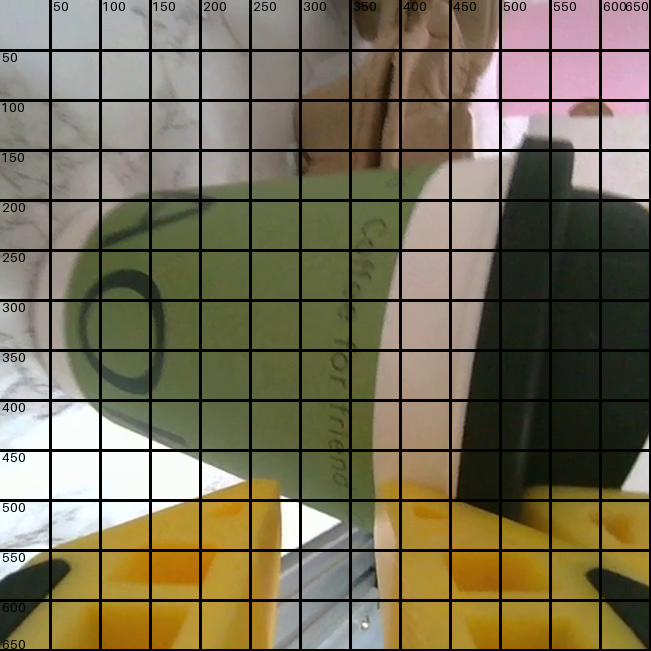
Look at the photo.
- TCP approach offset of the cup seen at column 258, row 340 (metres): 0.017
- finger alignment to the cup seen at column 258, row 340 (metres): left 0.013, up 0.023
